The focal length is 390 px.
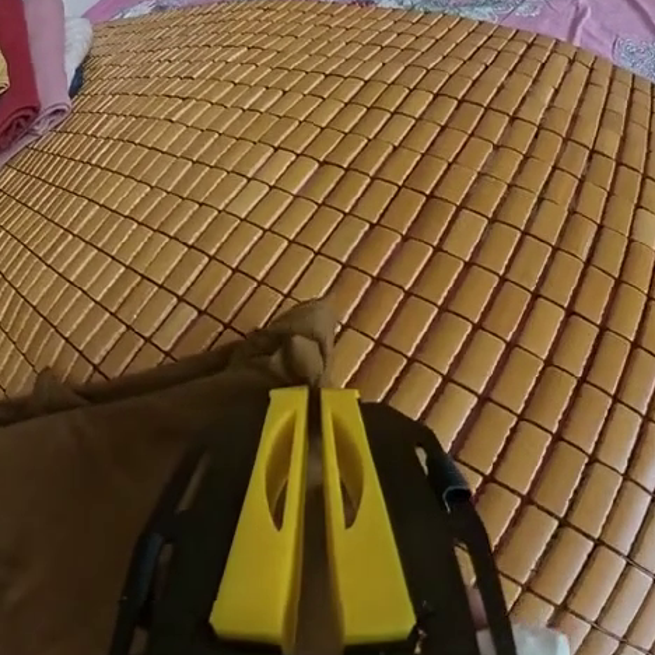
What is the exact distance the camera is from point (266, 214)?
275 mm

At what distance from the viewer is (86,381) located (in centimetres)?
23.9

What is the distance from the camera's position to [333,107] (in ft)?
1.029

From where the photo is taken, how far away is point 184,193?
0.303 metres

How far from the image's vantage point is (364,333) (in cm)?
22.4

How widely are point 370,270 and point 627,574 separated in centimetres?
22.3

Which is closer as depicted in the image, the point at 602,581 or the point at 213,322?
the point at 602,581

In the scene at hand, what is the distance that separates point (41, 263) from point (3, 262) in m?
0.075

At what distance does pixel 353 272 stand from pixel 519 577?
0.630 feet

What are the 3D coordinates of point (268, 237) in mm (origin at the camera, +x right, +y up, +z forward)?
(-40, 62, 266)

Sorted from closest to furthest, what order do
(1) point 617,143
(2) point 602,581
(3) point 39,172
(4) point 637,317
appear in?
(2) point 602,581, (4) point 637,317, (1) point 617,143, (3) point 39,172

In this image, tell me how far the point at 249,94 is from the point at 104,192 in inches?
6.53

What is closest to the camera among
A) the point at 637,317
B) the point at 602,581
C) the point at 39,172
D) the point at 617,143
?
the point at 602,581

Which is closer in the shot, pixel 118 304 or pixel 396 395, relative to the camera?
pixel 396 395

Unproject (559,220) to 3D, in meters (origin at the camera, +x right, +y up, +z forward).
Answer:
(0.149, 0.074, 0.228)

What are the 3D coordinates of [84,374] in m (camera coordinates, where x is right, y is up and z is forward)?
(-0.169, -0.028, 0.241)

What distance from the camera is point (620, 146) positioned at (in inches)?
9.75

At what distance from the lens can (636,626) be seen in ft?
0.398

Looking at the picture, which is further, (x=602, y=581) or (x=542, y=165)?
(x=542, y=165)

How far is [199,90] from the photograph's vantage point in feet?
1.209

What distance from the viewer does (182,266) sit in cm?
26.8

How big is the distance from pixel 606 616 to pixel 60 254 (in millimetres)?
465

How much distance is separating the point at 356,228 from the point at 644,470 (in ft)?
0.730
